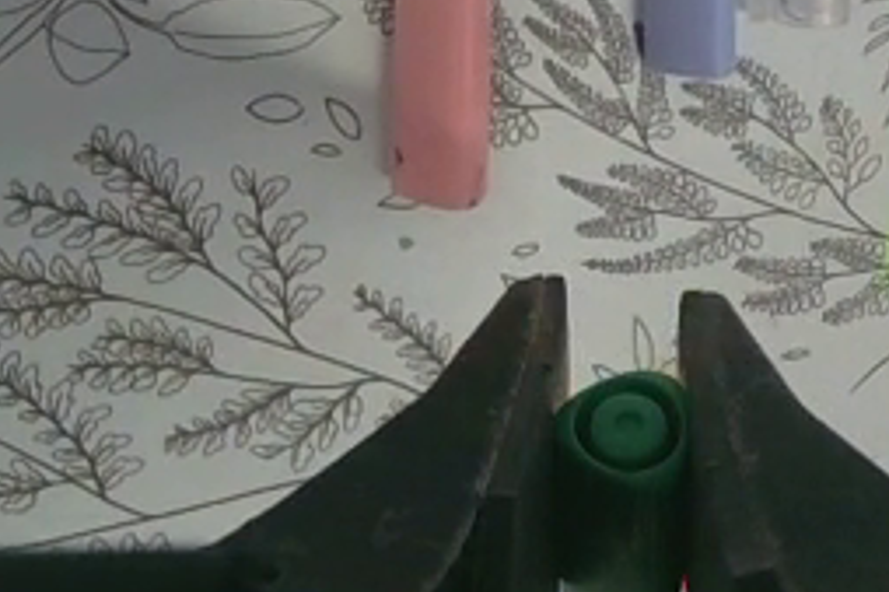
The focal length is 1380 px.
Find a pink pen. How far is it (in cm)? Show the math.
Position in the image: (439, 68)
Endpoints: (393, 80), (488, 80)
Size in the image = 488 − 393 = 95 px
True size ≈ 1.2 cm
Depth = focal length × true size ÷ size in the image = 1380 × 1.2 ÷ 95 = 17.4 cm
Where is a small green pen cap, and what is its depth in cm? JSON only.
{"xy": [617, 436], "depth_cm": 11.8}
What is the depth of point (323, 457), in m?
0.189
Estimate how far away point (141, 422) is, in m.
0.176
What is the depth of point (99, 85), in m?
0.160
